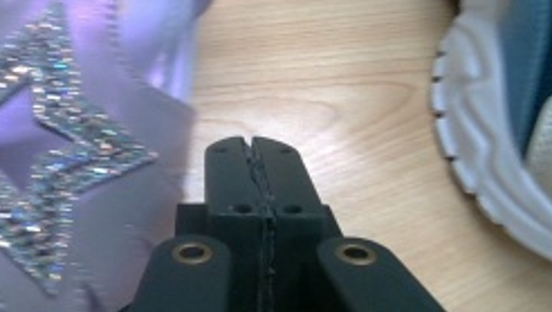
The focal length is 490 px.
In camera coordinates, the spot at pixel (256, 281) has a depth of 0.08 m.
Out of the spot at pixel (281, 156) and the spot at pixel (481, 160), the one further from the camera is the spot at pixel (481, 160).
As for the spot at pixel (474, 257) and the spot at pixel (322, 304), the farther away is the spot at pixel (474, 257).
In camera coordinates, the spot at pixel (288, 93) has a depth of 0.18 m.
From the viewpoint of this photo, the spot at pixel (503, 84) is 0.18 m away.
